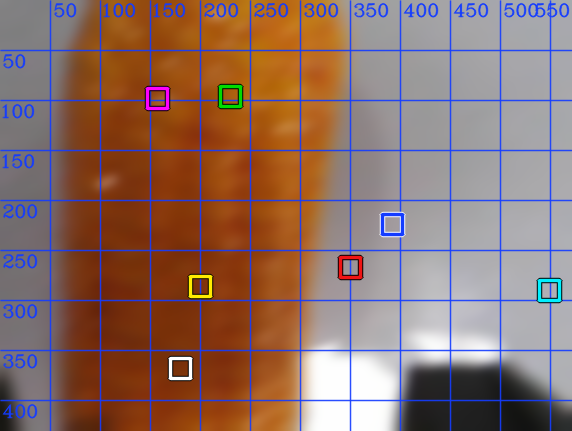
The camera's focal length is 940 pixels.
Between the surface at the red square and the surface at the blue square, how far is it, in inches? Estimated: 0.5 inches.
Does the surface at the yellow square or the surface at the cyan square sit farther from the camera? the surface at the cyan square
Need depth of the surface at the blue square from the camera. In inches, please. That's 7.3 inches.
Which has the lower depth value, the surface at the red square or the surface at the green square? It's the surface at the green square.
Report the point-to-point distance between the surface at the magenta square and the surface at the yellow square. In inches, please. Around 1.1 inches.
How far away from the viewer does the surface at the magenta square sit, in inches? That's 5.4 inches.
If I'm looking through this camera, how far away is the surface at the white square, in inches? That's 5.6 inches.
